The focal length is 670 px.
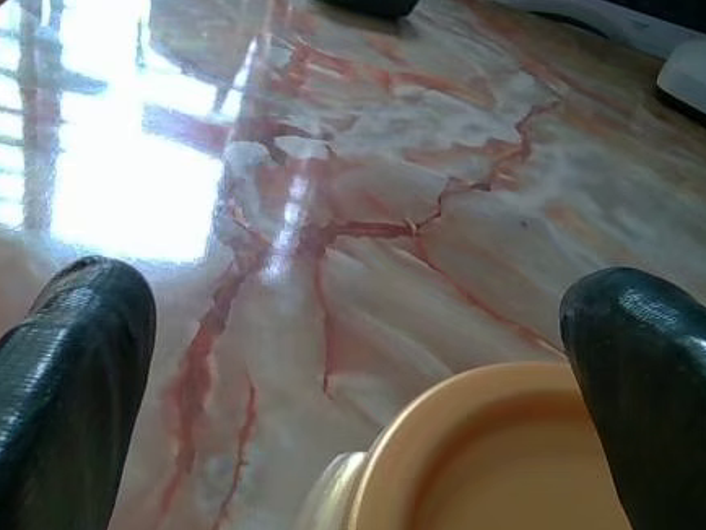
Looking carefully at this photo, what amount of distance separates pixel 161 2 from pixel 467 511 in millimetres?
386

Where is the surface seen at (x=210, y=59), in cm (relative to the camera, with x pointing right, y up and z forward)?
(-7.9, 11.4, 36.1)

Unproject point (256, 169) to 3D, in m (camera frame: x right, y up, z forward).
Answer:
(-0.042, 0.041, 0.282)

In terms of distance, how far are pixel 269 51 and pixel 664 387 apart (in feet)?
1.19

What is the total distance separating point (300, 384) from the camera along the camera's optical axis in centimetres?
19.2

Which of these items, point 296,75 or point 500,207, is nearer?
point 500,207

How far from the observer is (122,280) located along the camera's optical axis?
8.8 cm

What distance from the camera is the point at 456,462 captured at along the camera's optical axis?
119 millimetres

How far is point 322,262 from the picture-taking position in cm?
24.4

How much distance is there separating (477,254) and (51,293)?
0.23 meters

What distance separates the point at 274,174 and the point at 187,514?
6.55 inches

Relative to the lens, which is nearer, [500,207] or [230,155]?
[230,155]

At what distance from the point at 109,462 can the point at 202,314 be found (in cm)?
12.4

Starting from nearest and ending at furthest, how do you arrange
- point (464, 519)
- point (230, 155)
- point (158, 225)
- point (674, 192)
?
point (464, 519) < point (158, 225) < point (230, 155) < point (674, 192)

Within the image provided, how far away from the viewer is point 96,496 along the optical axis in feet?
0.24

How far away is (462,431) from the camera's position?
12.2 cm

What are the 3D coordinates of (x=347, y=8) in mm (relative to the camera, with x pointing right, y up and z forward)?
(-5, 204, 525)

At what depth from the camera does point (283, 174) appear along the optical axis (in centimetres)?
28.6

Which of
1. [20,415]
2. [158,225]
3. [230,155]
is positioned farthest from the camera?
[230,155]

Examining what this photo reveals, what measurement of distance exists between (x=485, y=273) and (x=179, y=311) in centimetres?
13.4

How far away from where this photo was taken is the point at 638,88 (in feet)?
2.13

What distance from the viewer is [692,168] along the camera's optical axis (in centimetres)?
50.1

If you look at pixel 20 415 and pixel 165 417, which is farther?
pixel 165 417
